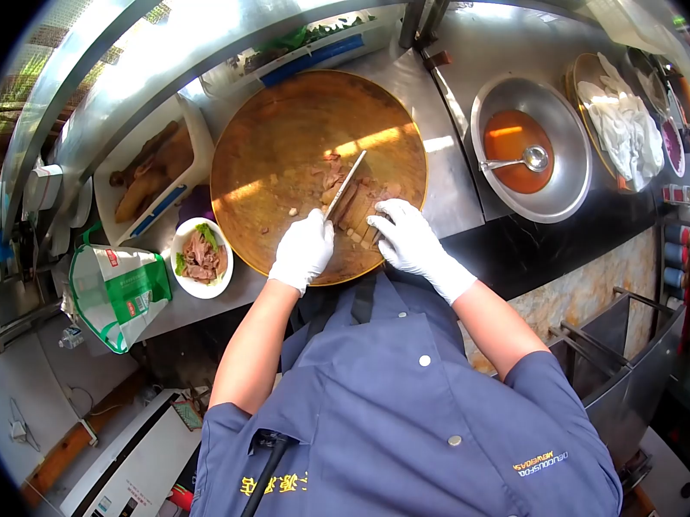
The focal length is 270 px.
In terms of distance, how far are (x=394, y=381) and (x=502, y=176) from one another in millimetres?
590

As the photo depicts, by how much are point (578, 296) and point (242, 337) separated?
204.9cm

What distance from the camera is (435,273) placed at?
1.465 ft

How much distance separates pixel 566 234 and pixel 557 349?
0.749 metres

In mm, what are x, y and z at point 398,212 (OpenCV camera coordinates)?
(93, -82, 459)

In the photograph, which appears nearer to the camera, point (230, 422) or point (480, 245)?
point (230, 422)

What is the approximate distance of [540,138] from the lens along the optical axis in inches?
20.20

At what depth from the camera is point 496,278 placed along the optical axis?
136.4 centimetres

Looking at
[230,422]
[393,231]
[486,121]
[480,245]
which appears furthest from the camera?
[480,245]

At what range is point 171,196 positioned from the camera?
0.515 meters

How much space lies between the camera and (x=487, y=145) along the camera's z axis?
541mm

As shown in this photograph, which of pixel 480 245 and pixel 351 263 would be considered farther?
pixel 480 245

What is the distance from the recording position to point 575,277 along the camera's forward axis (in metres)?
1.317

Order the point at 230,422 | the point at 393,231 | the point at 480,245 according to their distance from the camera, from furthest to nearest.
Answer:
the point at 480,245
the point at 393,231
the point at 230,422

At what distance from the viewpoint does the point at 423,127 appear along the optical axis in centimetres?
56.2

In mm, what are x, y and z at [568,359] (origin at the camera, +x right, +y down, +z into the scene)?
(1498, 667, 1218)

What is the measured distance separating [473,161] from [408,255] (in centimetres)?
32.1

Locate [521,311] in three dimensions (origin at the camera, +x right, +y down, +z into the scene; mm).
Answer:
(1081, 320, 1347)

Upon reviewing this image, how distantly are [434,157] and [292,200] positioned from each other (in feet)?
1.119

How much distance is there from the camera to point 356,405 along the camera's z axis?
25.3 centimetres

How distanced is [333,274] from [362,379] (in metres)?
0.293

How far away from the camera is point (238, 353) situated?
1.099 feet
